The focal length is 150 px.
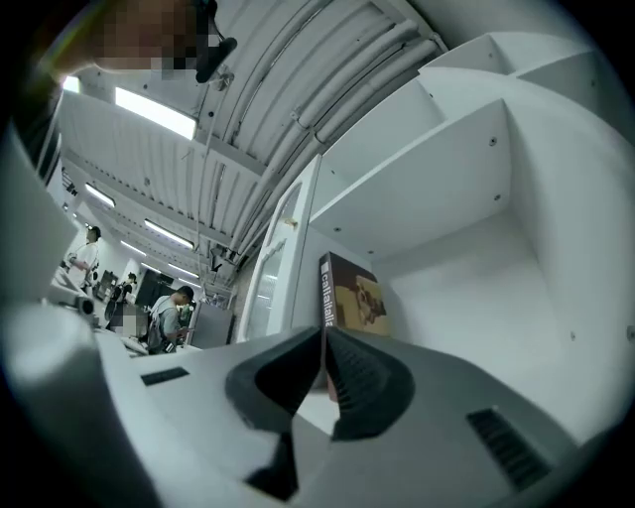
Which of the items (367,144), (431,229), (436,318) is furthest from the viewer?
(367,144)

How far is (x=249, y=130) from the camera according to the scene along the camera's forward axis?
1.141 metres

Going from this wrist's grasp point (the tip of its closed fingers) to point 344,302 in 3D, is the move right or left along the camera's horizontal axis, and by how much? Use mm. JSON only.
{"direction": "right", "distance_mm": 47}

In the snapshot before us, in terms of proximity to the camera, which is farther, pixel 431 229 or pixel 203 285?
pixel 203 285

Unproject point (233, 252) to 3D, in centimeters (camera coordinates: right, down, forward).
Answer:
(-156.7, -0.5, 250.9)

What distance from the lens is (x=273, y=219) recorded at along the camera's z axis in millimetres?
567

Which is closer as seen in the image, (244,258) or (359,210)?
(359,210)

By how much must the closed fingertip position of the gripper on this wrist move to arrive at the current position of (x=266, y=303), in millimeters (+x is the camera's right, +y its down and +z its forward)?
(-110, 57, 203)

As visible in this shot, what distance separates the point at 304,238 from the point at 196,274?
478.8 cm

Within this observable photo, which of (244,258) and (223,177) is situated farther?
(244,258)

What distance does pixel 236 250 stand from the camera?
94.48 inches

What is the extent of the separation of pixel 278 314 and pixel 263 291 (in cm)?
15.5

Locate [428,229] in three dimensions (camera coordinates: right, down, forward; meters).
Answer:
(0.228, -0.049, 0.274)

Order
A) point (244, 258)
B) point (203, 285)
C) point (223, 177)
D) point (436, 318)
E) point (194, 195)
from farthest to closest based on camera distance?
1. point (244, 258)
2. point (203, 285)
3. point (194, 195)
4. point (223, 177)
5. point (436, 318)

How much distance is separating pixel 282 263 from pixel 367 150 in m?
0.441

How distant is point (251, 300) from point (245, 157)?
1.584 metres

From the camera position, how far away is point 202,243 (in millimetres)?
2999

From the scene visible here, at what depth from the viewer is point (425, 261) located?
30.2 cm

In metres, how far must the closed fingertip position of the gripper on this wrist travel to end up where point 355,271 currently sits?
0.208

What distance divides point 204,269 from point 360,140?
4.676 meters

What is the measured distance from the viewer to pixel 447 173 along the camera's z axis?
16.6 centimetres

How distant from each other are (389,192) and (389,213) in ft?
0.157

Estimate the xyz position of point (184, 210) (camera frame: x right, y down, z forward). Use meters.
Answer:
(-2.467, -0.764, 2.122)

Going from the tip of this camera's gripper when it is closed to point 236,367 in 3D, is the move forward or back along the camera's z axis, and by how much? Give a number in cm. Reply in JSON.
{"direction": "back", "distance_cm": 5.8}

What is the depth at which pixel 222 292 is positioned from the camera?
8.083 feet

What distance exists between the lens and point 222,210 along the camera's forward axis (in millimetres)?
2112

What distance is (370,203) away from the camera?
9.63 inches
